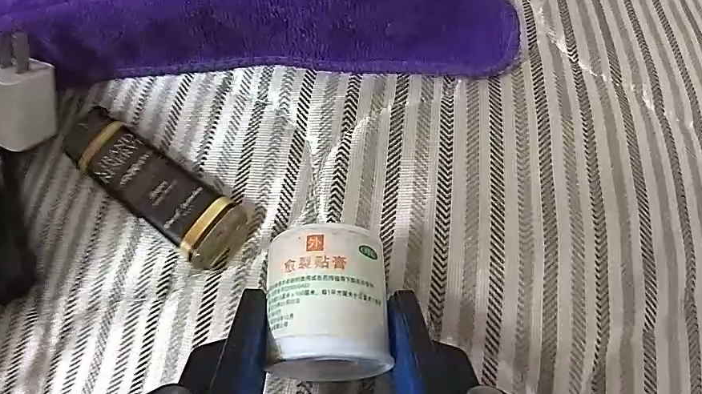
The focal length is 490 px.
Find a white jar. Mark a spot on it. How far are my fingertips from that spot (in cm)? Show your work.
Where the fingertips would meet: pixel (333, 313), depth: about 12.9 cm
White jar: pixel (325, 271), depth: about 10.4 cm
Forward = object depth - fingertip depth = 10.4 - 12.9 = -2.5 cm
Right of the fingertips: about -0.2 cm
Down from the fingertips: about -1.7 cm
Total distance = sqrt(forward^2 + right^2 + down^2) = sqrt((-2.5)^2 + (-0.2)^2 + (-1.7)^2) = 3.0 cm
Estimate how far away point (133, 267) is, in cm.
14.4
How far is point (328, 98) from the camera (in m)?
0.164
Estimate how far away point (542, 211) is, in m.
0.135
